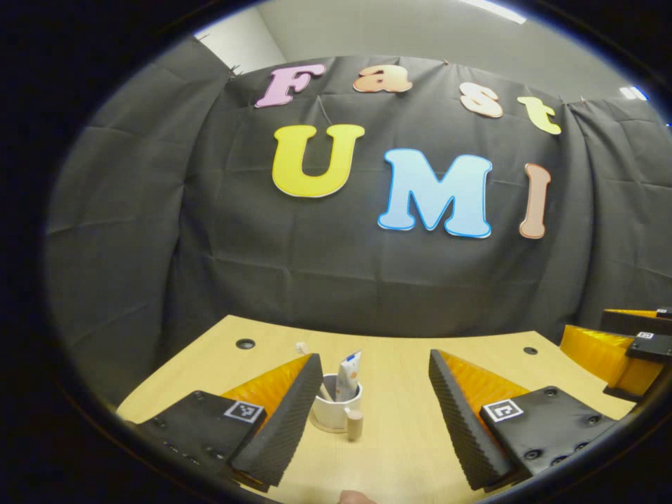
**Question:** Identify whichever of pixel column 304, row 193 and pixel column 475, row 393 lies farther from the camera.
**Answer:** Pixel column 304, row 193.

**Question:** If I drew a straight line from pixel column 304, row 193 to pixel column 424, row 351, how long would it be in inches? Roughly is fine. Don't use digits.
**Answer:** Thirty inches.

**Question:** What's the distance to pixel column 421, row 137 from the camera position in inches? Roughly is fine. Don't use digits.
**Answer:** Twenty-eight inches.

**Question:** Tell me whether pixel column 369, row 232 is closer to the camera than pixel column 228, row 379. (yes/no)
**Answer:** No.

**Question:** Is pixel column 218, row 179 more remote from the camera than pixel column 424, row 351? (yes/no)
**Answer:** Yes.

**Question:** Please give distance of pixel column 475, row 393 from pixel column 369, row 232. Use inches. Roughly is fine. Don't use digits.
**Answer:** Twenty-nine inches.

